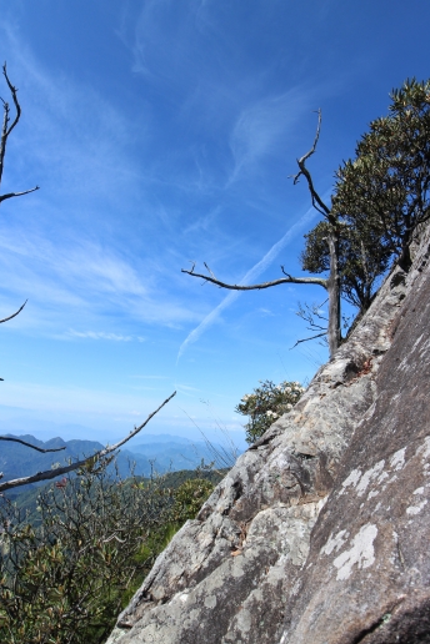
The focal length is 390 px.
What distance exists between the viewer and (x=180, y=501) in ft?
38.1

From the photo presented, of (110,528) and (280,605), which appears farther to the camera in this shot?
(110,528)

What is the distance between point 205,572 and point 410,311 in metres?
3.55

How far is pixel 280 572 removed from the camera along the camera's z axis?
2.93m

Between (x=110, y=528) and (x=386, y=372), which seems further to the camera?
(x=110, y=528)

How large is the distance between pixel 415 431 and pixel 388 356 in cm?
207

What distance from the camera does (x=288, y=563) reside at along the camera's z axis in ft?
9.75

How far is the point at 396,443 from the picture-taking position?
253cm

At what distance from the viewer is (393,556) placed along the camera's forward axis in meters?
1.84

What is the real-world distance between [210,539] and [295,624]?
4.76 ft

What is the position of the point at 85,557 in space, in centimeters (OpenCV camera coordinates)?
(-197, 360, 597)

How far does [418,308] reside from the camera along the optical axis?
4302mm

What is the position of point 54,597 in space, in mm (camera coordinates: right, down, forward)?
(-2093, 3598, 5091)

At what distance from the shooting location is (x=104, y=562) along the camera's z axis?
561 cm

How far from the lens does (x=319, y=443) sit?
391 cm

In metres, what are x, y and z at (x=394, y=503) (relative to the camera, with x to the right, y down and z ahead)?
(0.95, 0.97, 2.09)

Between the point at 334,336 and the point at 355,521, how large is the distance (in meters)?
6.97

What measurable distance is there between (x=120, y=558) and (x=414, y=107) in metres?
9.94

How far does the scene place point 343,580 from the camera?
6.50 ft

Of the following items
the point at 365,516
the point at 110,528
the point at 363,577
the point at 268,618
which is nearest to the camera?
the point at 363,577

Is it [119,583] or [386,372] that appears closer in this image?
[386,372]

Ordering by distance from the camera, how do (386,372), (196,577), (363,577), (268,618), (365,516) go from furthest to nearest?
(386,372) > (196,577) > (268,618) > (365,516) > (363,577)

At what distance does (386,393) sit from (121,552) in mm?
5471
